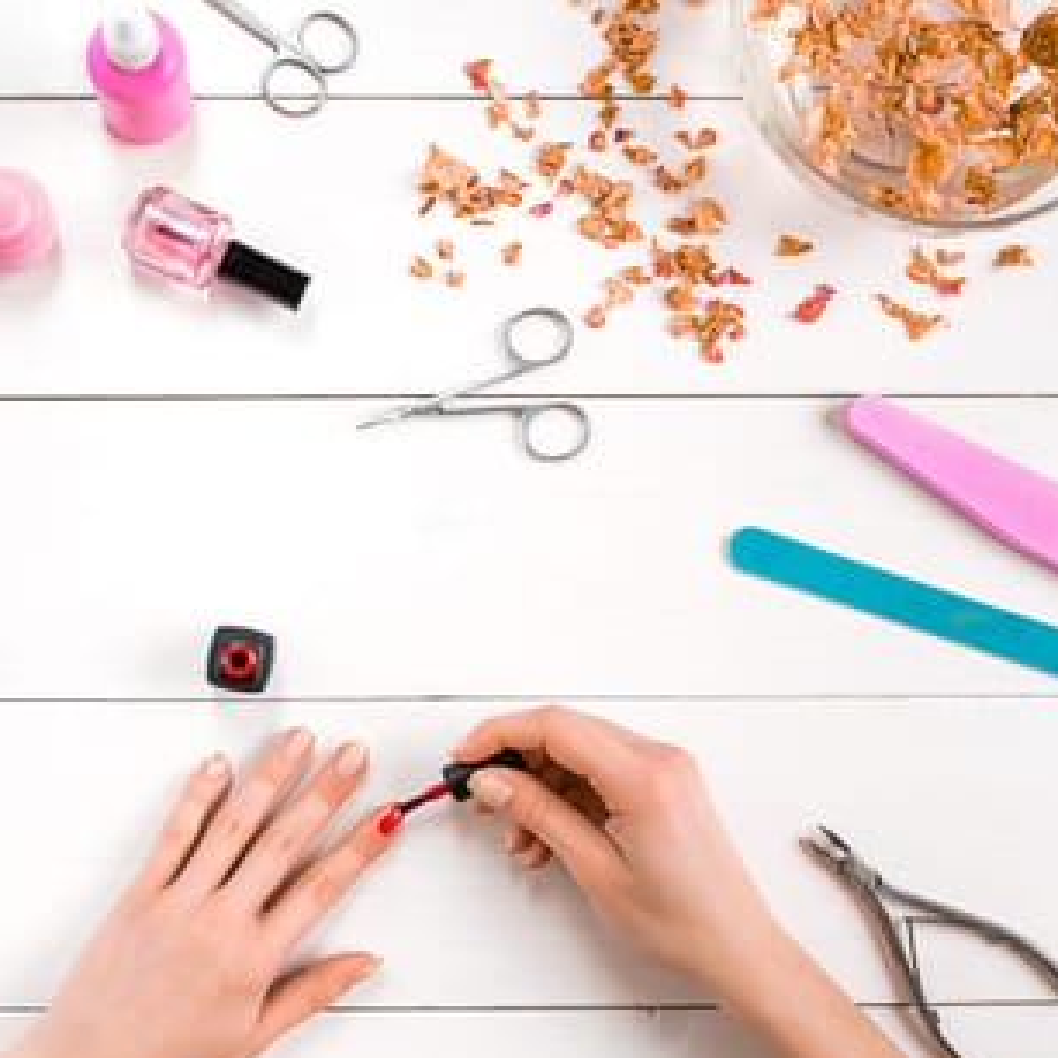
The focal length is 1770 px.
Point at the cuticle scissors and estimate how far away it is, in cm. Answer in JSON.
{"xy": [516, 368], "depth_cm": 73.5}
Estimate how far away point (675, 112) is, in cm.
74.4
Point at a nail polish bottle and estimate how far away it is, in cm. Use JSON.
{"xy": [202, 250], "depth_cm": 72.2}
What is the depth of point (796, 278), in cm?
74.2
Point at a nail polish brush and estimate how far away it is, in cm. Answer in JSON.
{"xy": [461, 779], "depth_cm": 70.6}
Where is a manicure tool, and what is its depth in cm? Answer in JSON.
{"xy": [931, 610], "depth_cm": 73.4}
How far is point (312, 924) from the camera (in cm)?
71.4
